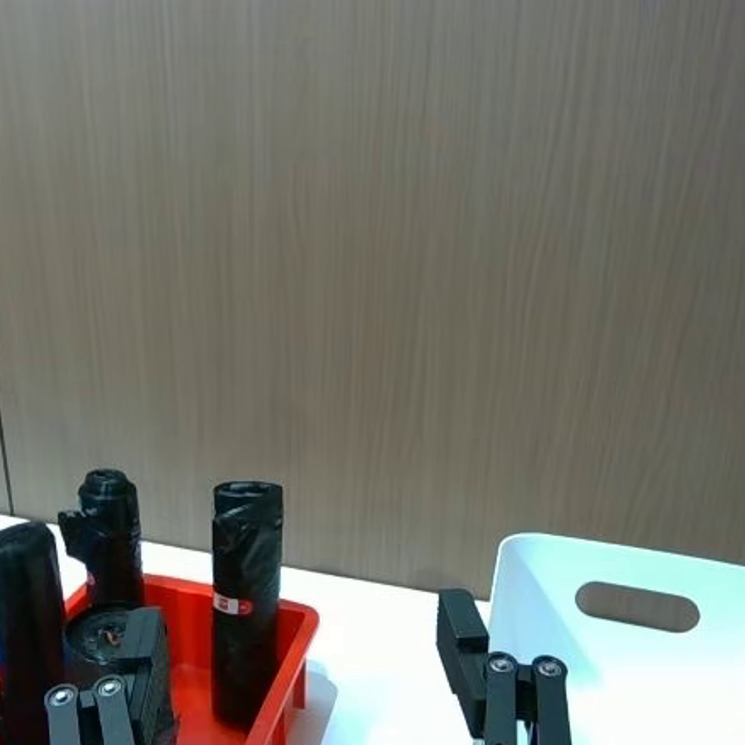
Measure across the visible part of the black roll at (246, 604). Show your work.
Actual span ≈ 4.0 cm
Edge pixels: (215, 604), (276, 604)
Apparent span = 276 − 215 = 61 px
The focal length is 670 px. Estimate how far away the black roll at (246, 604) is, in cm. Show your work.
Distance from the camera = focal length × actual span ÷ apparent span = 670 × 4.0 ÷ 61 = 43.9 cm
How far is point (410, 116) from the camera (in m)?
0.501
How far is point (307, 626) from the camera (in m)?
0.453
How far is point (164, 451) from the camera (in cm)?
66.6
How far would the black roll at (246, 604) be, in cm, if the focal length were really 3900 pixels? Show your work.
Distance from the camera = focal length × actual span ÷ apparent span = 3900 × 4.0 ÷ 61 = 255.7 cm
